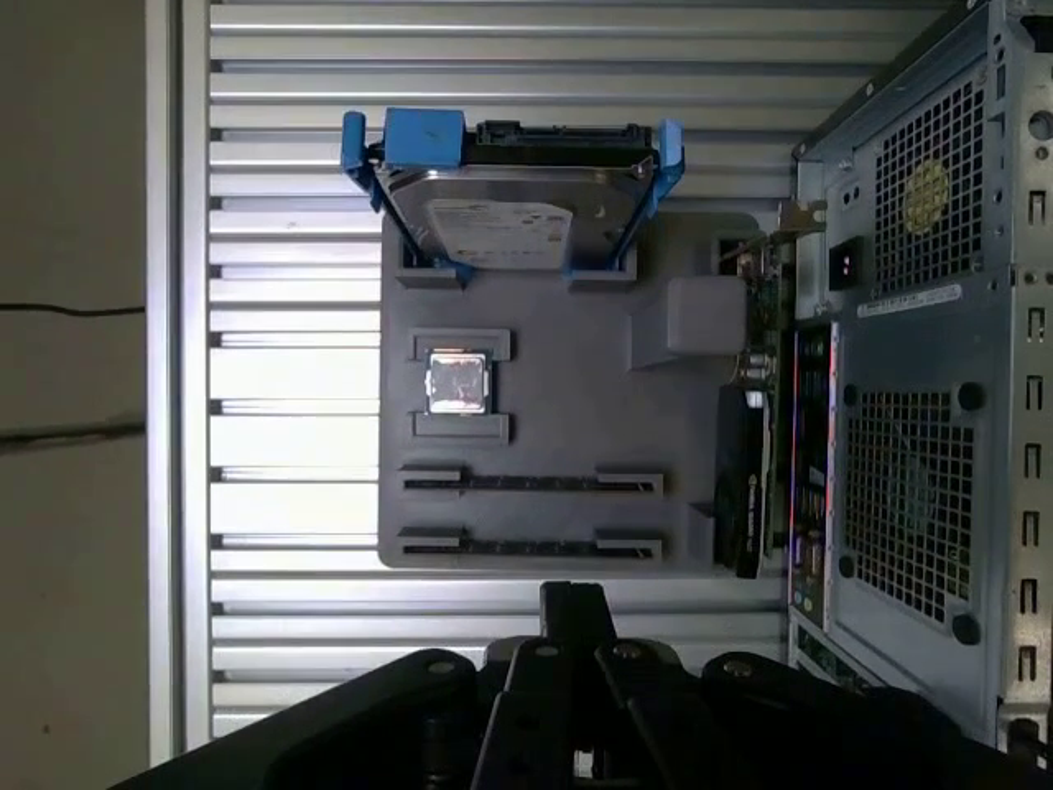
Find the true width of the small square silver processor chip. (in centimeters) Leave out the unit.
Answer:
3.4
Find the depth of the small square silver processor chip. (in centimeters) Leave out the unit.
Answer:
35.8
